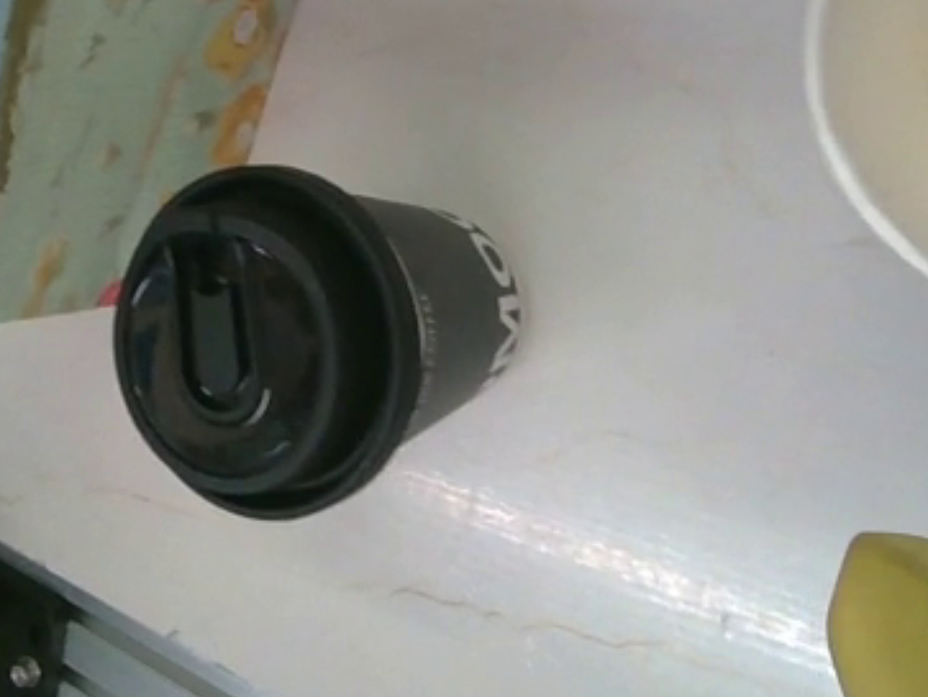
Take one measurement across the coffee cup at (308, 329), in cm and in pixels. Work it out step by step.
True size ≈ 8.4 cm
Opposite edges: (190, 185), (402, 442)
Apparent size = √((402 − 190)² + (442 − 185)²) = 333 px
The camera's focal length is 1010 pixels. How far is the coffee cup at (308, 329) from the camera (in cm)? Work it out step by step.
Distance from the camera = focal length × true size / apparent size = 1010 × 8.4 / 333 = 25.5 cm
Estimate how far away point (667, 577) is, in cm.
30.5
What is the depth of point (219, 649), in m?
0.405
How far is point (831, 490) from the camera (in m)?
0.279
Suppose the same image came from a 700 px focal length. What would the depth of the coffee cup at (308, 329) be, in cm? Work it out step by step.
Distance from the camera = focal length × true size / apparent size = 700 × 8.4 / 333 = 17.7 cm
